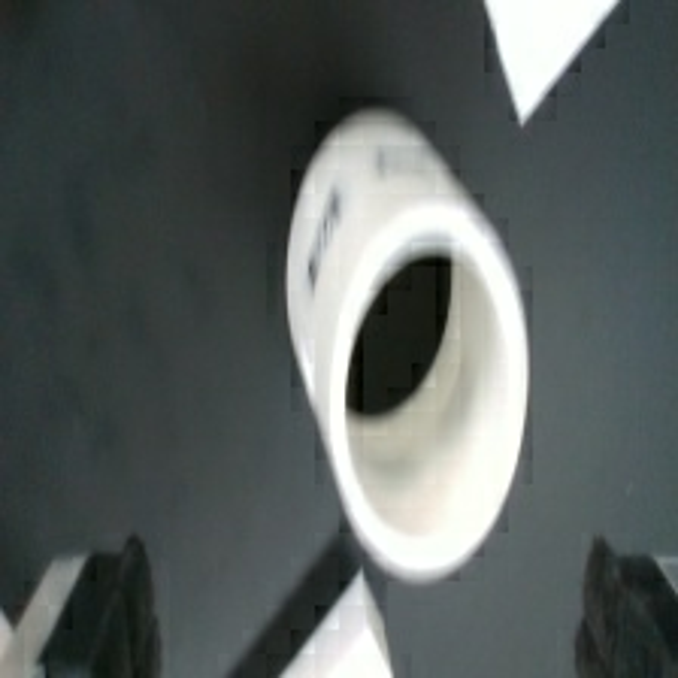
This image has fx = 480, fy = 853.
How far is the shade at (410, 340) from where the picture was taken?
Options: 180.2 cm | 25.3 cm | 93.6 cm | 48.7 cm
25.3 cm
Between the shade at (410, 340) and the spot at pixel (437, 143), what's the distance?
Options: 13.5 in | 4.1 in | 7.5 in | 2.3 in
2.3 in
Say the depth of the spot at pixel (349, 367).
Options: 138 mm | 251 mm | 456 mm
251 mm
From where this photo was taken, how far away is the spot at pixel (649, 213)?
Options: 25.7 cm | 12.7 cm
25.7 cm
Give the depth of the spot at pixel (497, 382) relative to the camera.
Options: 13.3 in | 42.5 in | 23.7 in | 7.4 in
7.4 in
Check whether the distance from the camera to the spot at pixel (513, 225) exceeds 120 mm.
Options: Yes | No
Yes
